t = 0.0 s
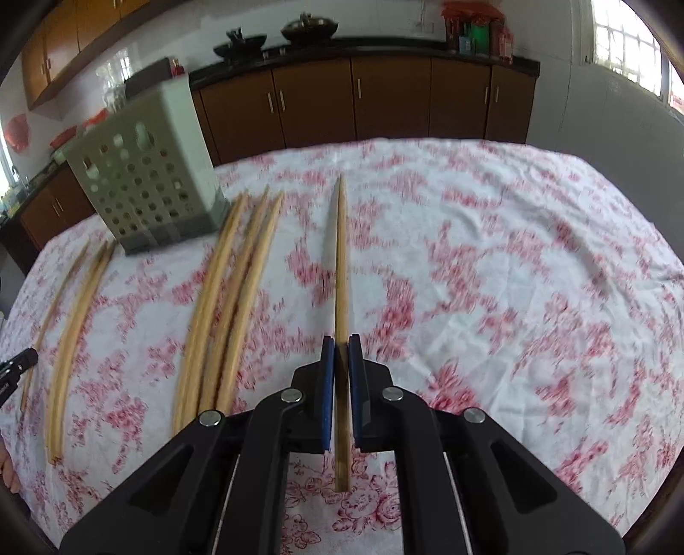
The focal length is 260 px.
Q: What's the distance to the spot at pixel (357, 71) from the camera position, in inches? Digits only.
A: 39
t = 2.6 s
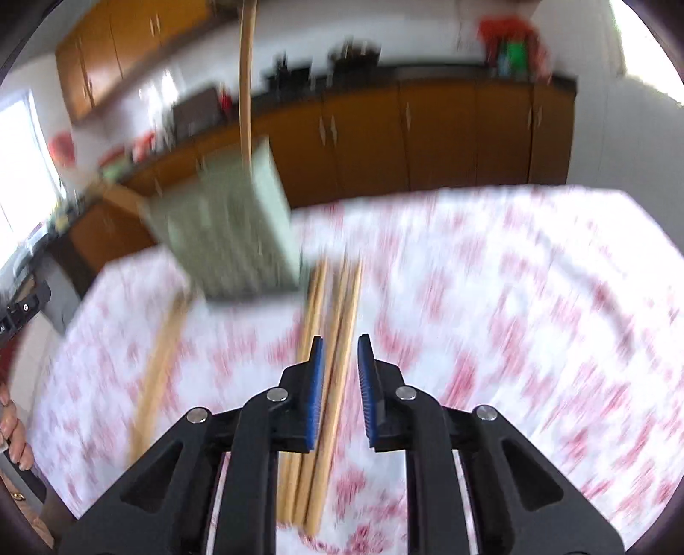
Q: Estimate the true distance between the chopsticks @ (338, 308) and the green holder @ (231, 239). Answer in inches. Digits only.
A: 5
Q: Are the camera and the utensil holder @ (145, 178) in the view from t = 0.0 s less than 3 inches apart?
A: no
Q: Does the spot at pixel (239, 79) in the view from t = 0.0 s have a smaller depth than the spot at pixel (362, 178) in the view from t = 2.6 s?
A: yes
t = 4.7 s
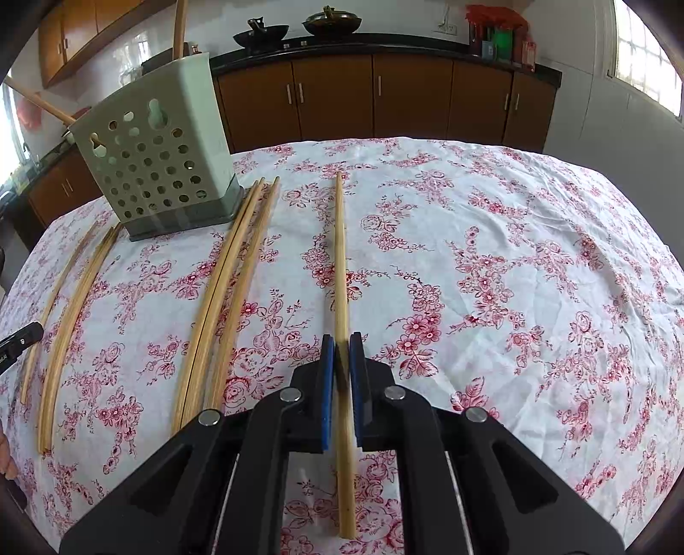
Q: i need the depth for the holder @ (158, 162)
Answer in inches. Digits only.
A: 6
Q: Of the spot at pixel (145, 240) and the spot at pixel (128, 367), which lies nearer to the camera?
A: spot at pixel (128, 367)
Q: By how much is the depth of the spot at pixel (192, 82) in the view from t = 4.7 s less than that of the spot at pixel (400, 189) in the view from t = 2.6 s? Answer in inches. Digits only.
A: 51
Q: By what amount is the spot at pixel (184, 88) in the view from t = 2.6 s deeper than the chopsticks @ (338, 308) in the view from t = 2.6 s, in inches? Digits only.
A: 43
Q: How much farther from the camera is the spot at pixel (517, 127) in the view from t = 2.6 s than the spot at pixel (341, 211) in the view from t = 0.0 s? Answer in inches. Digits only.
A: 33
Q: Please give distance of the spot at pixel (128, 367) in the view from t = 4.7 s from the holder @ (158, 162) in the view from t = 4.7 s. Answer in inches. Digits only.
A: 6
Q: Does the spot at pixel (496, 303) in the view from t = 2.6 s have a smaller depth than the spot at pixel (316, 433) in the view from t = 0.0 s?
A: no
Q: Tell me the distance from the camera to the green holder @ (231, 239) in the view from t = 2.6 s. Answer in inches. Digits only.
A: 9
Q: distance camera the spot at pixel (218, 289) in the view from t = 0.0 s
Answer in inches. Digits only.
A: 7
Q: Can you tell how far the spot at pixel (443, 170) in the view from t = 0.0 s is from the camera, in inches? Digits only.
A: 11
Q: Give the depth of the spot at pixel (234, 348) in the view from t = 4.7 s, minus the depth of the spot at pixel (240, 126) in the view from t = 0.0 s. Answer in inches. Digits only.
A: -39
